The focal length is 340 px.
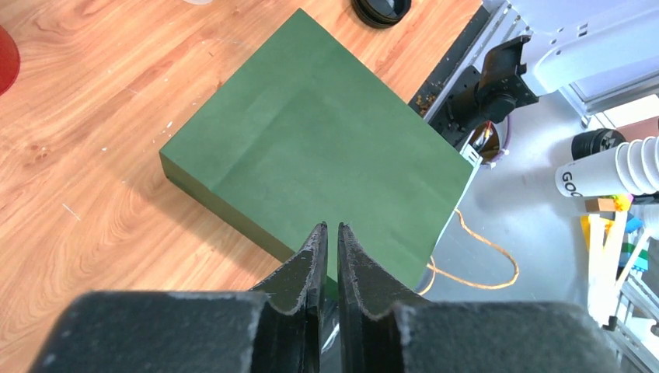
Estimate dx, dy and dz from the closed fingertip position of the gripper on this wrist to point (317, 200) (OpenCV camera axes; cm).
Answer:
(-1.6, -0.7, 17.5)

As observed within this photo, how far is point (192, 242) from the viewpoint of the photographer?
37.3 cm

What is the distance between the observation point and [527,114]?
2.109 ft

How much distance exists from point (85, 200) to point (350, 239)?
0.341 m

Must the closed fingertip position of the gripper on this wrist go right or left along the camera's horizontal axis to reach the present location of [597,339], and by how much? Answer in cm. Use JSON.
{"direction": "right", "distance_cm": 2.7}

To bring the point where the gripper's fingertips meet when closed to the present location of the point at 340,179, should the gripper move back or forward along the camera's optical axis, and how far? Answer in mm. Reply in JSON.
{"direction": "forward", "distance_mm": 189}

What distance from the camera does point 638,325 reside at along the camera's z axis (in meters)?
0.649

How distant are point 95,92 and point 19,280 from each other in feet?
0.651

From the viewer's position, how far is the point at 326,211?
1.069ft

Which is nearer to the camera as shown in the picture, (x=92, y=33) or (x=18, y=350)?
(x=18, y=350)

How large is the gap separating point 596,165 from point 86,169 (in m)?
0.741

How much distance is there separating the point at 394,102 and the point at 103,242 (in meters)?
0.342

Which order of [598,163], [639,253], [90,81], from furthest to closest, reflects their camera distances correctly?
[639,253] > [598,163] > [90,81]

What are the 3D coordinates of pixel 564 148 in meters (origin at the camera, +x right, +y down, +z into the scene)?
(0.460, -0.082, 0.668)

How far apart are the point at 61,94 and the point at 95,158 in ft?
0.249

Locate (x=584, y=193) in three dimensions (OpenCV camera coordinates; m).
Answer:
(0.453, 0.008, 0.605)

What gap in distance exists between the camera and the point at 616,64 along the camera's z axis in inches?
14.26

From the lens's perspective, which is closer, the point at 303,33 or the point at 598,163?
the point at 303,33

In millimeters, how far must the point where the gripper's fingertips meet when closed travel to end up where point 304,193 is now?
174

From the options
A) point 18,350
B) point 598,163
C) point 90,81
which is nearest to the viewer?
point 18,350

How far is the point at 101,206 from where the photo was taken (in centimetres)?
34.4

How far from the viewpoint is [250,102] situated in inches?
12.40

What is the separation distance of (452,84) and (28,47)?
0.571 m

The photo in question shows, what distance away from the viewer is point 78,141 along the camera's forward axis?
0.346 m

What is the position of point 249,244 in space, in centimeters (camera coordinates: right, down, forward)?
(-10.2, 6.5, 39.8)

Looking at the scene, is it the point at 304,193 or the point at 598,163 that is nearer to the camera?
the point at 304,193

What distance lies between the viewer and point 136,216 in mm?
355
